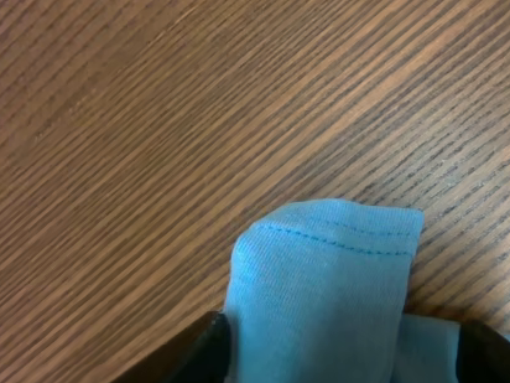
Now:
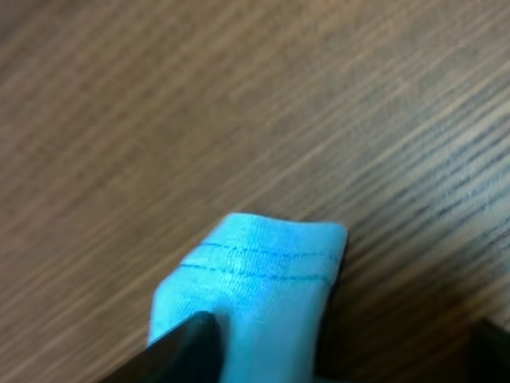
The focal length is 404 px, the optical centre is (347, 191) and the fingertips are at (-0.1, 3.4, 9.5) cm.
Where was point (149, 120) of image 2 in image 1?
[106, 48]
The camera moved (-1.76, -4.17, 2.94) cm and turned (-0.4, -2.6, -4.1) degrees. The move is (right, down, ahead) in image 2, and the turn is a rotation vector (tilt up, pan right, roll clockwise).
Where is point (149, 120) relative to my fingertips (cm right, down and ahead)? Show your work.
Match in image 1: (106, 48)
Lens distortion: small
Corrected for the turn = (106, 48) rotated by (0.4, 2.6, 4.1) degrees = (140, 33)
Disparity in y = 33 - 120 = -87 px
Pixels from centre = 33 - 191 = -158 px
Depth = (focal length * move down - pixels from centre * move ahead) / disparity = (404 * (-4.17) - (-158) * 2.94) / (-87) = (-1684.68 - (-464.52)) / (-87) = -1220.16 / (-87) = 14.0 cm
Right of the camera = (x - centre x) * depth / focal length = (149 - 347) * 14.0 / 404 = -6.9 cm
Down from the camera = (y - centre y) * depth / focal length = (120 - 191) * 14.0 / 404 = -2.5 cm
From the fingertips = (right, down, depth) - fingertips = (-6.9, -2.5, 14.0) - (-0.1, 3.4, 9.5) = (-6.8, -5.9, 4.5) cm
Would the fingertips close on that exact spot? no
